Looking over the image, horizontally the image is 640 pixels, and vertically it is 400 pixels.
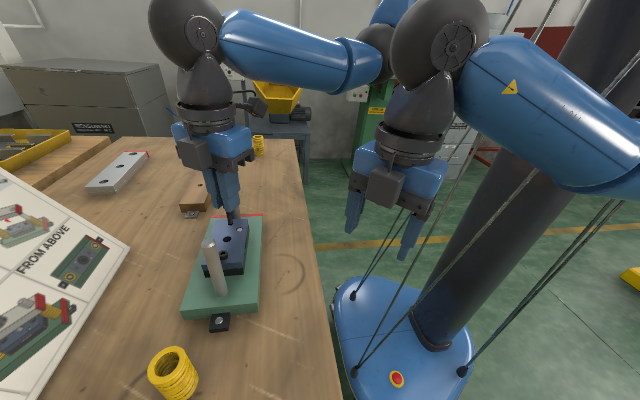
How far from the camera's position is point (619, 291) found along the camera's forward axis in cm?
149.9

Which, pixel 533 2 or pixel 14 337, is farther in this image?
pixel 533 2

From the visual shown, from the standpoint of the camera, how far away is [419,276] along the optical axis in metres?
1.48

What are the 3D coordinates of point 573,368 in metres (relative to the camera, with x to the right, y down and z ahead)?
(1.207, 0.802, 1.102)

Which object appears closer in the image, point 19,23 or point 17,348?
point 17,348

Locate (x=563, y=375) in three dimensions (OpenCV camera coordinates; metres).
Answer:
(1.130, 0.815, 1.074)

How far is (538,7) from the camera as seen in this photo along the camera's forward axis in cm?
224.9

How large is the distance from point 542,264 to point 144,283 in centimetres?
227.7

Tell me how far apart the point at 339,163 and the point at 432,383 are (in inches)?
87.51

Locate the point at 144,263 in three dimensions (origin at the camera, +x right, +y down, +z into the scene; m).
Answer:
(-0.297, 0.107, 0.391)

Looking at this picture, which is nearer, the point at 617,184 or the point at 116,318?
the point at 617,184

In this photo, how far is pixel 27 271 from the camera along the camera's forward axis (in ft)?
0.91

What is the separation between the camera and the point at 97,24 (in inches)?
71.84

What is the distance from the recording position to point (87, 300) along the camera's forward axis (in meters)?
0.32

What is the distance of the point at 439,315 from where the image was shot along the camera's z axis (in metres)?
0.78

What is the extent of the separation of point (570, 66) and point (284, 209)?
0.61 meters

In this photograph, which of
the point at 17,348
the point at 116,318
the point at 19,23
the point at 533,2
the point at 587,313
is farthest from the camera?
the point at 533,2

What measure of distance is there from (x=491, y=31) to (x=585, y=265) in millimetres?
1882

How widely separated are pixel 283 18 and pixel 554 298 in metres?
2.84

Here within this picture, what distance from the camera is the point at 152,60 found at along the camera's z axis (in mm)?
2009

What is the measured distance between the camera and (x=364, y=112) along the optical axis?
7.132 ft

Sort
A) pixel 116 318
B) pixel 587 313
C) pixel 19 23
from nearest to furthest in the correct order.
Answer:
pixel 116 318
pixel 587 313
pixel 19 23

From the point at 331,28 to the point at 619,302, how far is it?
2.87m
